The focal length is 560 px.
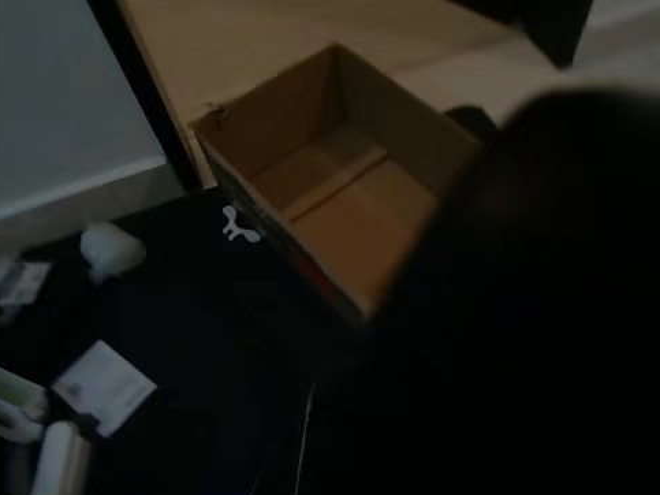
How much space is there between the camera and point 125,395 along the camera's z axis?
0.77 m

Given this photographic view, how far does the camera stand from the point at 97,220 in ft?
3.13

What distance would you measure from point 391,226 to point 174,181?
379mm

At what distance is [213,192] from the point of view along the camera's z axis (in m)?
0.99

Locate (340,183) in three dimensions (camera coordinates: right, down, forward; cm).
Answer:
(1.9, -11.3, 98.9)

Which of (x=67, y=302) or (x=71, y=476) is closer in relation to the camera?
(x=71, y=476)

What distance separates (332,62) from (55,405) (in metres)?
0.69

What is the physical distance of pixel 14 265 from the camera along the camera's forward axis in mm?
904

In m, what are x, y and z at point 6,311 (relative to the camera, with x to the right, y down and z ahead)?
(-0.488, 0.097, 0.850)

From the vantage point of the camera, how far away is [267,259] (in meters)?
0.89

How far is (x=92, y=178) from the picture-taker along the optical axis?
0.90m

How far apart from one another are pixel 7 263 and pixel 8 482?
0.35 m

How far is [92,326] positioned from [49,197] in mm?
219

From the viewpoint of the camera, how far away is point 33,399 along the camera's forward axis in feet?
2.46

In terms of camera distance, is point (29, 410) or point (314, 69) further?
point (314, 69)

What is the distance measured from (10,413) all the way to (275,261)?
417mm

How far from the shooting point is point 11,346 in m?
0.83

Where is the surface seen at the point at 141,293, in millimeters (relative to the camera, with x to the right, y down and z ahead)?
(-292, 71, 866)

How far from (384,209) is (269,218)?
27.1 centimetres

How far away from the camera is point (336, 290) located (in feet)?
2.32

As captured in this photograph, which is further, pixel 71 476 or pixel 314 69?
pixel 314 69
